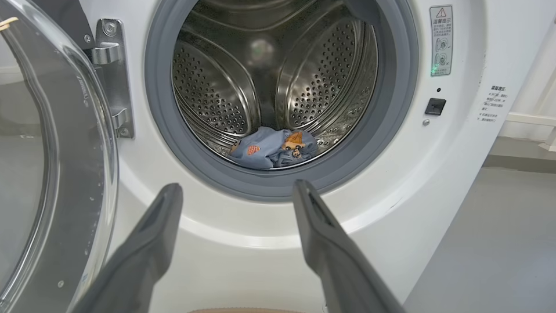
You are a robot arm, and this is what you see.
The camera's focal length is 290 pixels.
Question: How far back from the lens is the spot at pixel (424, 288)?
Answer: roughly 0.675 m

Question: What's the depth to the spot at pixel (281, 180)?
Answer: roughly 0.430 m

Question: Let me know the depth of the spot at pixel (202, 292).
Answer: roughly 0.475 m

